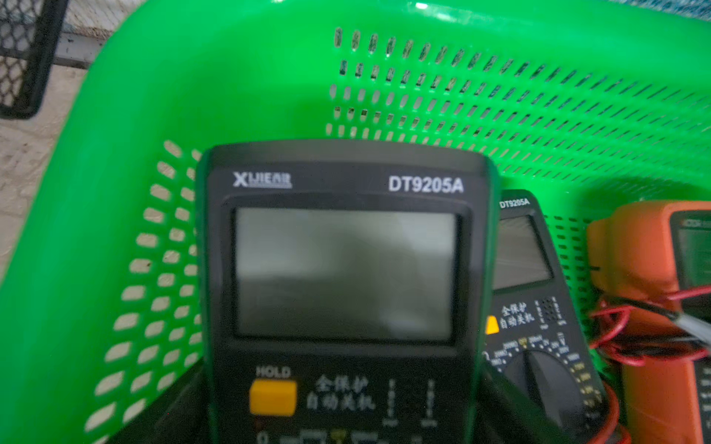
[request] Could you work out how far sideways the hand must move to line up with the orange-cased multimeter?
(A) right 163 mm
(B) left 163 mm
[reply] A
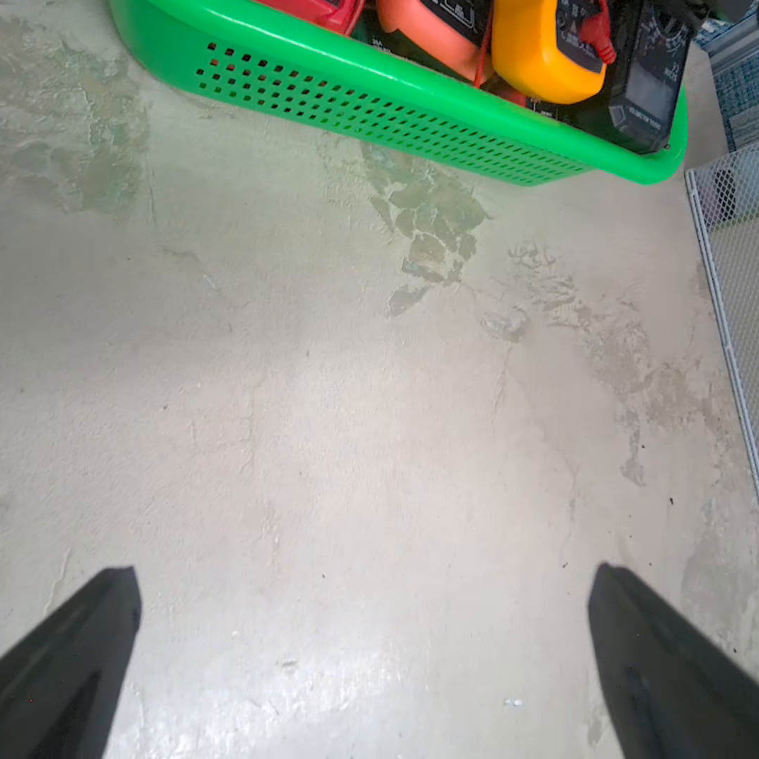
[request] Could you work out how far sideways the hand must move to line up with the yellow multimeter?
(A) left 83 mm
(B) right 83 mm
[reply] B
